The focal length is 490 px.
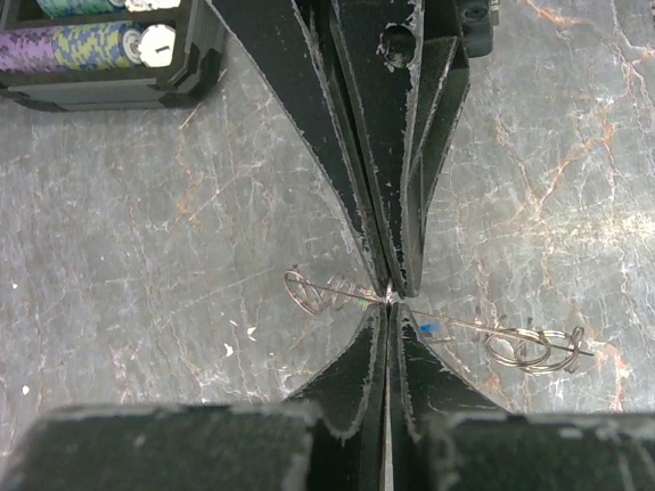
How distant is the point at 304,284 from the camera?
16.18 inches

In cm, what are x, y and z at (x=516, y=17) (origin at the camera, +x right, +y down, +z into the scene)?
(15.6, -18.9, 39.1)

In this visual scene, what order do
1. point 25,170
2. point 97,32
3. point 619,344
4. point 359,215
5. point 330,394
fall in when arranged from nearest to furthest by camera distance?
point 330,394, point 359,215, point 619,344, point 97,32, point 25,170

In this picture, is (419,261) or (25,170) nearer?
(419,261)

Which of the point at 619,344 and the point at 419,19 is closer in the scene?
the point at 419,19

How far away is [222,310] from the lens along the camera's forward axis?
0.431 m

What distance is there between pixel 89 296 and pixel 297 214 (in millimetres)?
210

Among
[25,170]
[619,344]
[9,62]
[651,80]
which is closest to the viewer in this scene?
[619,344]

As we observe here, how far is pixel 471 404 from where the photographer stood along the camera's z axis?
2.88 inches

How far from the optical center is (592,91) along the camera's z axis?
36.1cm

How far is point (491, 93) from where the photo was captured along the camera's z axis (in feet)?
1.270

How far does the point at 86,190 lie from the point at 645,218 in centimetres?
48.9

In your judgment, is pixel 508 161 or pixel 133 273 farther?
pixel 133 273

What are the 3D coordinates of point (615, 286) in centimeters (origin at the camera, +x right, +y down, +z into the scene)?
(20.9, 3.0, 33.2)

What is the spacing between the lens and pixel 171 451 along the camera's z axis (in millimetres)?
33

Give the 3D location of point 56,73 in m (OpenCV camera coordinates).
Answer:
(-0.233, -0.149, 0.462)

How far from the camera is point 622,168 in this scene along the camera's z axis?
1.129 ft

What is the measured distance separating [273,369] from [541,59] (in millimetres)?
331

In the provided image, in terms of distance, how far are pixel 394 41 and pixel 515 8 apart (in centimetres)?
35.7

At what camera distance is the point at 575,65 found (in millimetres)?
369

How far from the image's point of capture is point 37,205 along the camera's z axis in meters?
0.515

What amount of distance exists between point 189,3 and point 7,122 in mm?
253

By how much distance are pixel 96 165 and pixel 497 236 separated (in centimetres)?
37.9
